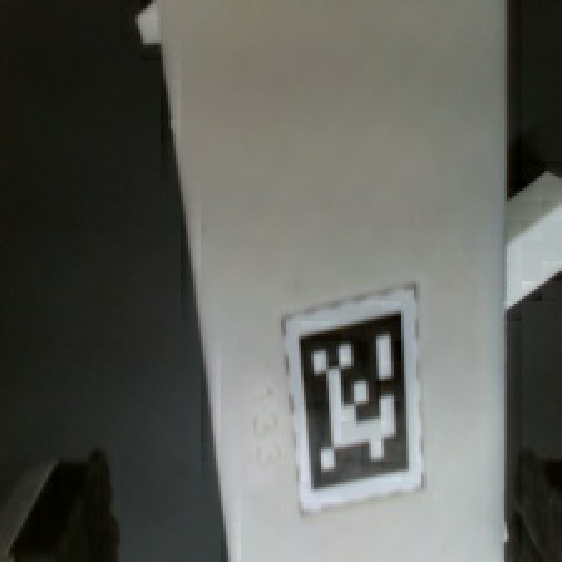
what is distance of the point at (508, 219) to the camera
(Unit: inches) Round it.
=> 9
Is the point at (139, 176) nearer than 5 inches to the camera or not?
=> No.
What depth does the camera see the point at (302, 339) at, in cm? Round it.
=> 8
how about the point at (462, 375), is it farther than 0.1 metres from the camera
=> No.
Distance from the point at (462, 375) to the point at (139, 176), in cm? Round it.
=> 21
